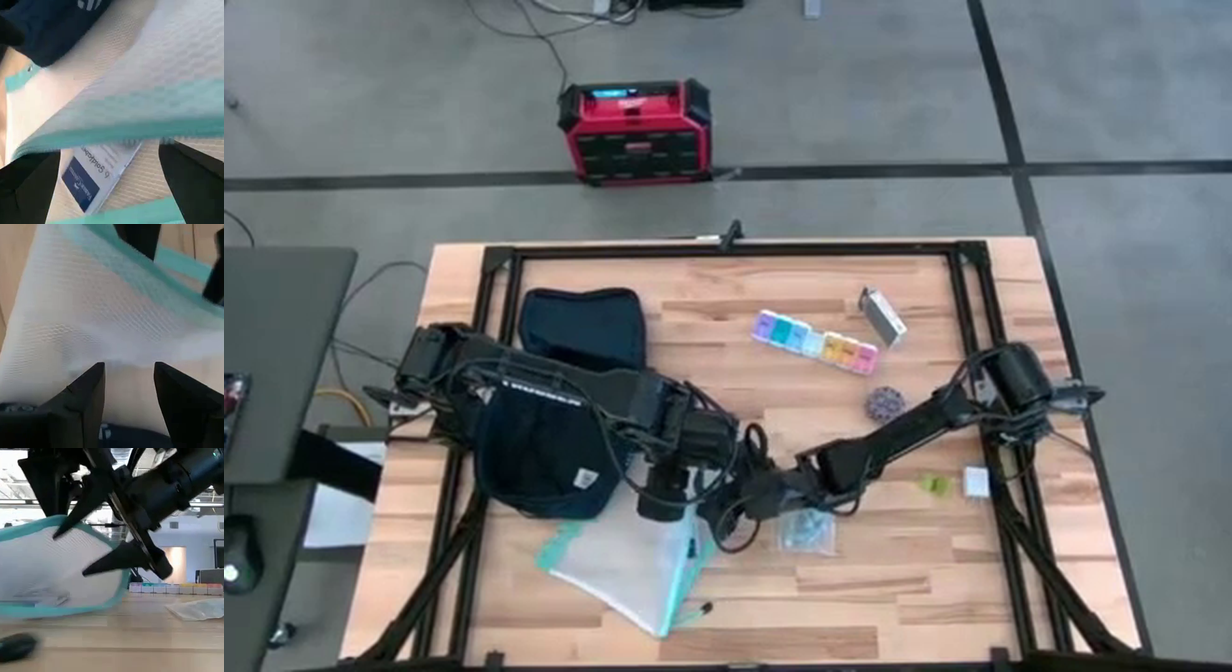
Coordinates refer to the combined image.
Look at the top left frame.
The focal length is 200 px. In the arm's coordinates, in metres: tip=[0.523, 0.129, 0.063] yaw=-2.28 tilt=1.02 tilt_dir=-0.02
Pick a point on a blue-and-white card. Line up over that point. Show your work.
Blue-and-white card: at (91, 168)
Where the gripper would land: (164, 157)
Offset right in the image ≈ -0.073 m
Offset up in the image ≈ -0.003 m
Image right, in the arm's axes = (cos(yaw), sin(yaw)) = (cos(-2.28), sin(-2.28)) = (-0.651, -0.759)
Image up, in the arm's axes = (-sin(yaw), cos(yaw)) = (0.759, -0.651)
Move = offset right * image right + offset up * image up = -0.073 * (-0.651, -0.759) + (-0.003) * (0.759, -0.651) = (0.045, 0.057) m
Target = tip + move = (0.523, 0.129) + (0.045, 0.057) = (0.568, 0.186) m
Length of the move = sqrt(0.045^2 + 0.057^2) = 0.073 m
Lined up before the move (within 0.02 m)? 0.073 >= 0.02, so no
